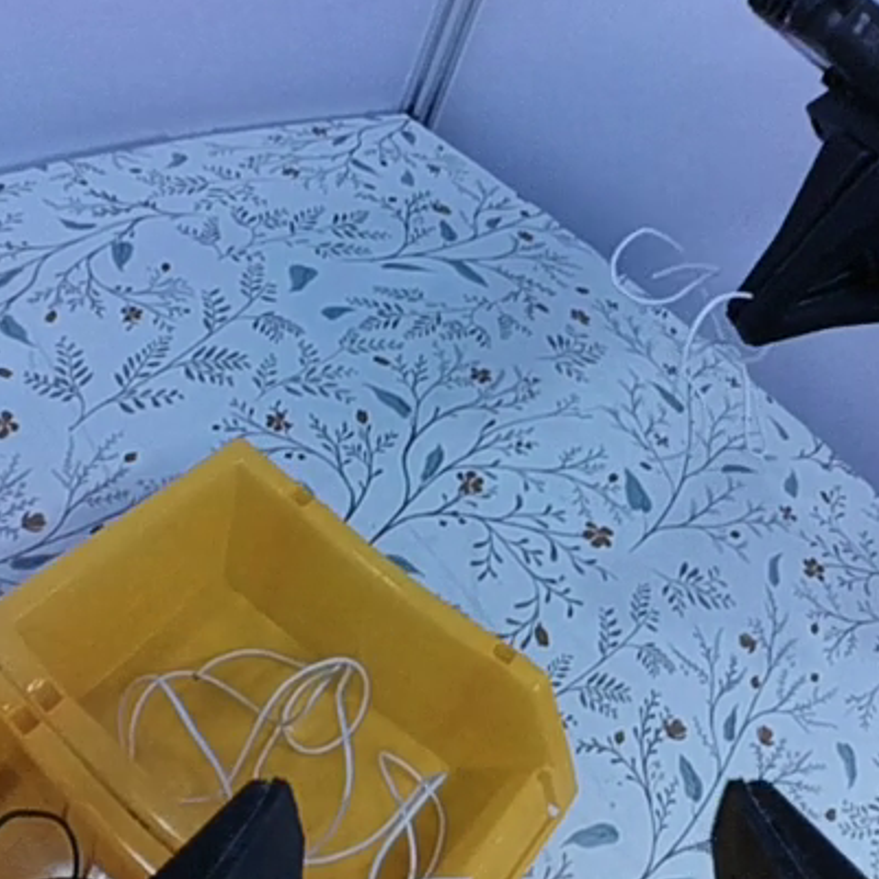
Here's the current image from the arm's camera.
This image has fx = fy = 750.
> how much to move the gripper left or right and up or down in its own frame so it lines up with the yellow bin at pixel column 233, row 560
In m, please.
left by 0.111 meters; down by 0.079 meters
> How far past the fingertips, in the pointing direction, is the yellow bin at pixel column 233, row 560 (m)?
roughly 0.174 meters
